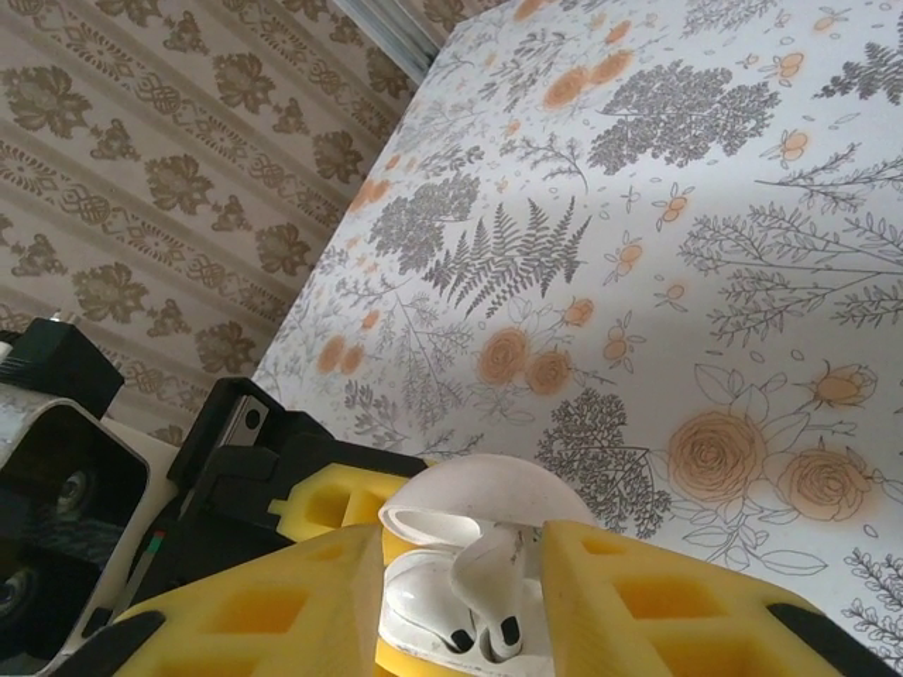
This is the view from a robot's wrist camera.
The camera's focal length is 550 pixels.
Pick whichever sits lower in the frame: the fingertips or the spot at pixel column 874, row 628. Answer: The spot at pixel column 874, row 628
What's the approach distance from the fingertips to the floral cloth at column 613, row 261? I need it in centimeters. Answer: 24.1 cm
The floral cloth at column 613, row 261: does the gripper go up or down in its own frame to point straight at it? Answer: Down
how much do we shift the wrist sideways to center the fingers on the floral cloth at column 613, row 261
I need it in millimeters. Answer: Right: 93 mm
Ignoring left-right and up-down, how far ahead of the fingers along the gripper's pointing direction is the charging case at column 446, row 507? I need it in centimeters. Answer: 1.3 cm
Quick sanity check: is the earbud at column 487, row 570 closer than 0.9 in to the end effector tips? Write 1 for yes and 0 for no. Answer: 1
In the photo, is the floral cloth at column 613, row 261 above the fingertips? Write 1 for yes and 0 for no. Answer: 1
